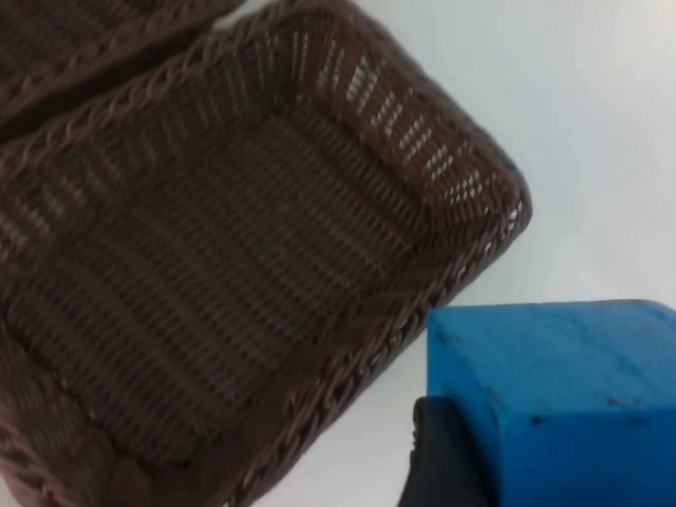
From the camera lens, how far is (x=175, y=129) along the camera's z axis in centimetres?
35.7

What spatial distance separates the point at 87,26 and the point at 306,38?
5.27 inches

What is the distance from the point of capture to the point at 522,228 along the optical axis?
365 mm

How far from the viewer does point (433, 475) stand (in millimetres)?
85

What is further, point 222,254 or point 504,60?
point 504,60

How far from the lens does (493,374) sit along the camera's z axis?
0.102m

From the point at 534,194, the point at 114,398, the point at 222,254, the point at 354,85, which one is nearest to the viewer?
the point at 114,398

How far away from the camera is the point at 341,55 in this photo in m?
0.395

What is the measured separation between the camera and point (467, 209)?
385mm

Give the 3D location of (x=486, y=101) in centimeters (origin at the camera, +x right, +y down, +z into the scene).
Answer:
(10.5, -12.0, 47.6)

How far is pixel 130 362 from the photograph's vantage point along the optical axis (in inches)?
12.69

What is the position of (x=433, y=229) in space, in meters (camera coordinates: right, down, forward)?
(0.056, -0.022, 0.396)

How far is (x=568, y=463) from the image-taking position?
0.295 feet

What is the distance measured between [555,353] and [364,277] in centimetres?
26.7

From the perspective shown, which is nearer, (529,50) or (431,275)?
(431,275)

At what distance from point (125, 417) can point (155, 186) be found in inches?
5.09

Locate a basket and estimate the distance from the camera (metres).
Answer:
[466,179], 0.383 metres

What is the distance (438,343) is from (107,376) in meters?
0.235

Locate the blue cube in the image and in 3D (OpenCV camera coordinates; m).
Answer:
[559, 390], at (0.032, 0.018, 0.095)
